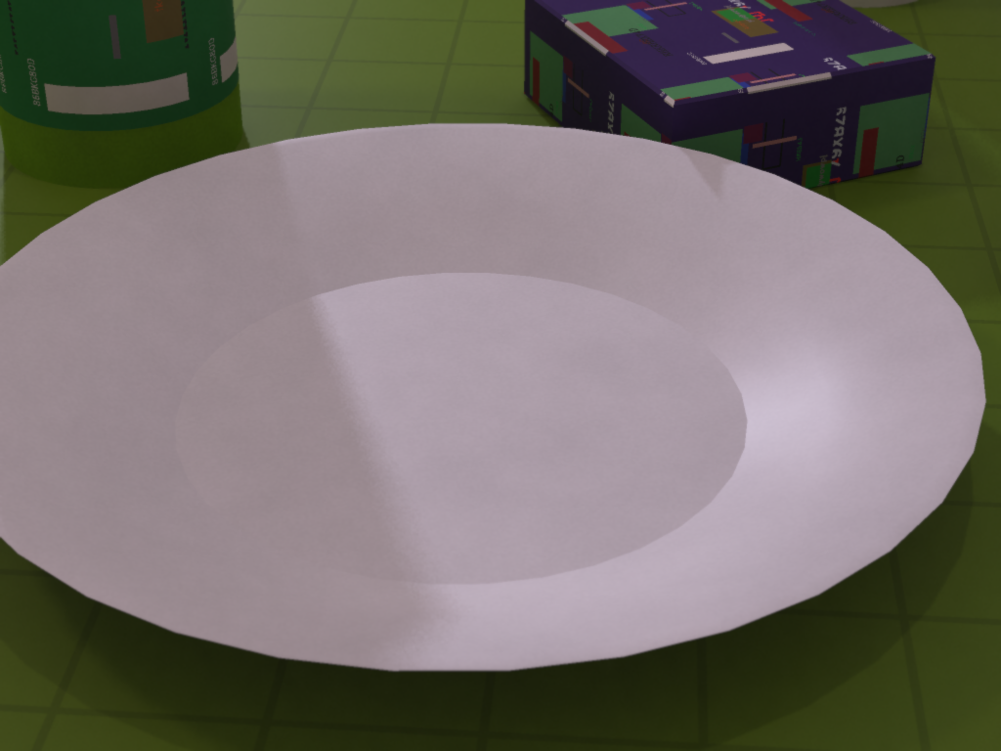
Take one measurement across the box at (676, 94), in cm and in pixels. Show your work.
True size ≈ 10.6 cm
Opposite edges: (525, 94), (930, 94)
Size in pixels = 930 − 525 = 405 px
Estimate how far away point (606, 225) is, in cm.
39.7
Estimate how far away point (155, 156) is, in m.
0.437
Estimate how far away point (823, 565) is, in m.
0.280
